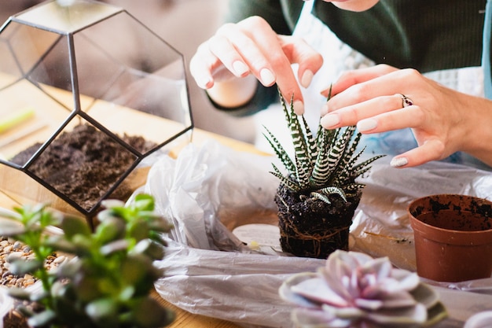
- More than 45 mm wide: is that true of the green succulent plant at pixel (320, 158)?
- Yes.
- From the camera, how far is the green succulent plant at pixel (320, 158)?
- 642 mm.
